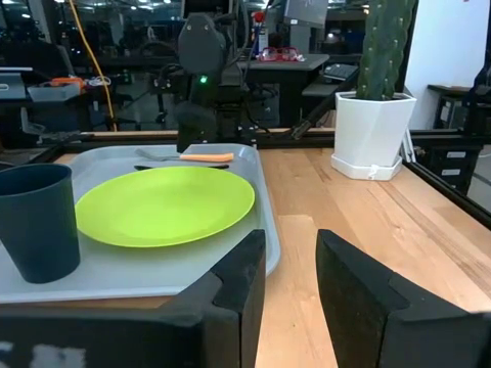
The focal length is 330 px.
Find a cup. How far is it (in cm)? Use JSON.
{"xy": [24, 194], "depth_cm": 28.4}
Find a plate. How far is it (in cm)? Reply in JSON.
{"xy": [165, 205], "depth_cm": 48.5}
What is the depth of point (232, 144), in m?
0.69
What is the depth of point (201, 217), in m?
0.45
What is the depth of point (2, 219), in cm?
28.8
